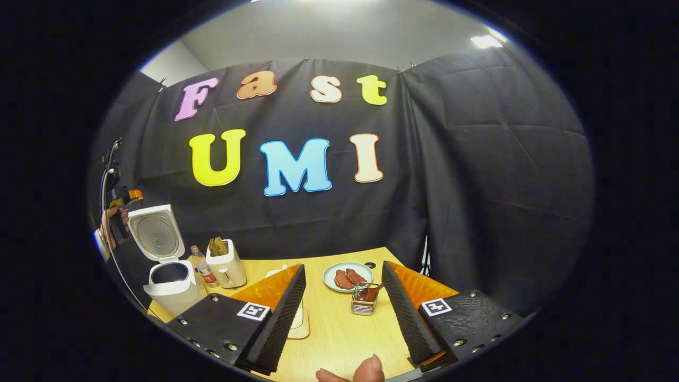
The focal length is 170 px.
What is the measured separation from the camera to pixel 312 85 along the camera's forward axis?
2.477ft

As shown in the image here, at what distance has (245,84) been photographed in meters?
0.629

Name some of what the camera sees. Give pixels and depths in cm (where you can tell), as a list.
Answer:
- wire chopstick holder (363, 305)
- rice cooker (168, 289)
- pale dish (298, 324)
- white toaster (225, 268): 45.5 cm
- small bottle (201, 271)

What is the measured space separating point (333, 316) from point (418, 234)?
73.0cm

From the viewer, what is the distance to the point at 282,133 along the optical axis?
0.742 metres

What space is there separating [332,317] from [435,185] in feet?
2.736

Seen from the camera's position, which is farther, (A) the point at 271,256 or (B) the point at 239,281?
(A) the point at 271,256

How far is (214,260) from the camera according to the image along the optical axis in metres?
0.444

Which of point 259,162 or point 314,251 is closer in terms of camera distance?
point 259,162

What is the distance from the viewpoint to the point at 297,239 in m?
0.831

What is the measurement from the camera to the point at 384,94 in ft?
2.950

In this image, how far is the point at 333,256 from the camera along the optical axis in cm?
80.5

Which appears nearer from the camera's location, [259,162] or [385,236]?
[259,162]

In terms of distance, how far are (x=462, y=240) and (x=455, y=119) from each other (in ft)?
2.291

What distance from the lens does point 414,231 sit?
930mm

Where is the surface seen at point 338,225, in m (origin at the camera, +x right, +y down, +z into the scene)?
(-0.013, 0.186, 0.884)

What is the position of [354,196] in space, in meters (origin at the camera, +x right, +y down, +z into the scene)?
(0.073, 0.012, 0.893)

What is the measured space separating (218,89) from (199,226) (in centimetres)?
85.8
